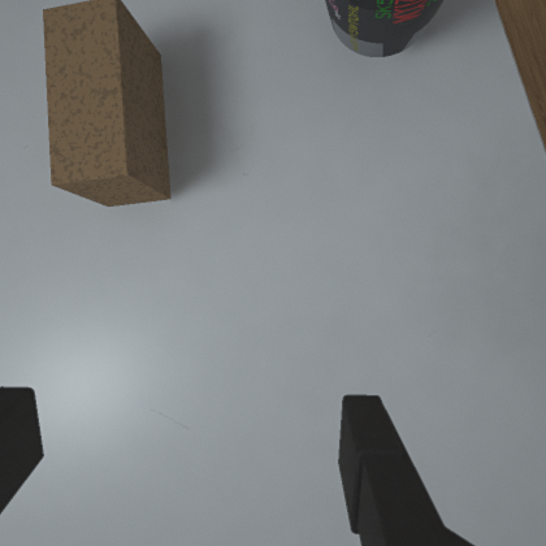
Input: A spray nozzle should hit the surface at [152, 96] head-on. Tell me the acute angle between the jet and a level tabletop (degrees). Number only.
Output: 0
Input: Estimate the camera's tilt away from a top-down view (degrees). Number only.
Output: 8
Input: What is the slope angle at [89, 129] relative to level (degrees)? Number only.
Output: 0
